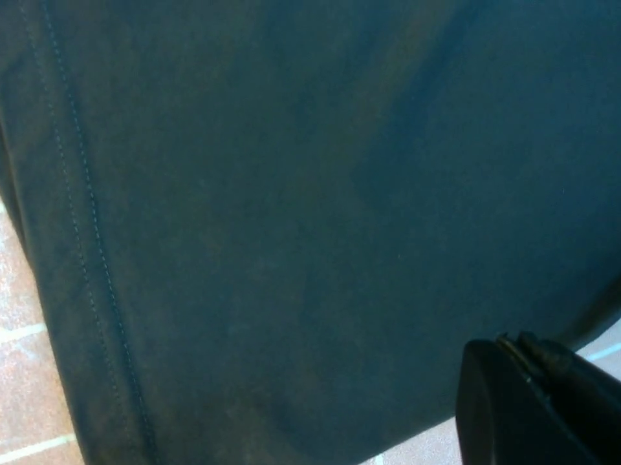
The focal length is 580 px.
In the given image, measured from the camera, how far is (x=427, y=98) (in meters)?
0.230

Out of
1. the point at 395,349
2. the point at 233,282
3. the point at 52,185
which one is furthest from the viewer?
the point at 395,349

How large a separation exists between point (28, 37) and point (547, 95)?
19.9 cm

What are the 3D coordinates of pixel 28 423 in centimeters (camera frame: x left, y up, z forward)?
(9.2, -6.2, 18.6)

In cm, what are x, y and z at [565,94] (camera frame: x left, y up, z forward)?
(-10.7, 5.8, 25.3)

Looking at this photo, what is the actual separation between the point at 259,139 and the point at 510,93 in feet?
0.357

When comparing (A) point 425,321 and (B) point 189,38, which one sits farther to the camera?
(A) point 425,321

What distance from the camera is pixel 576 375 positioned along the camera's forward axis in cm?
10.2

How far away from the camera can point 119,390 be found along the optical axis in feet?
0.641

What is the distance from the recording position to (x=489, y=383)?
4.00 inches

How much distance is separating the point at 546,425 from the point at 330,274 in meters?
0.133

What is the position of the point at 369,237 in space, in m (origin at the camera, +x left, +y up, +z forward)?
(-0.022, -0.002, 0.224)

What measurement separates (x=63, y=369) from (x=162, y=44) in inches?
4.42

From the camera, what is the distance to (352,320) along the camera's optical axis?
0.736ft

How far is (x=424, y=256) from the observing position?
0.234 metres

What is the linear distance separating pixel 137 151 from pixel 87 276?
0.044 m

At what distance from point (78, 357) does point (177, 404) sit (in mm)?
38

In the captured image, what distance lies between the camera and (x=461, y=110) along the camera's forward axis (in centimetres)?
23.6

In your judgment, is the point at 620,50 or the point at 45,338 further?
the point at 620,50

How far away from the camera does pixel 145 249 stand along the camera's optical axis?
7.68 inches

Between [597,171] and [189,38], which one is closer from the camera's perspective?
[189,38]

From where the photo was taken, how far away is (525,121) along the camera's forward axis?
0.809 feet

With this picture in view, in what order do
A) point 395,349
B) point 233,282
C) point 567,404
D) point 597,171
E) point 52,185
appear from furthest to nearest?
1. point 597,171
2. point 395,349
3. point 233,282
4. point 52,185
5. point 567,404
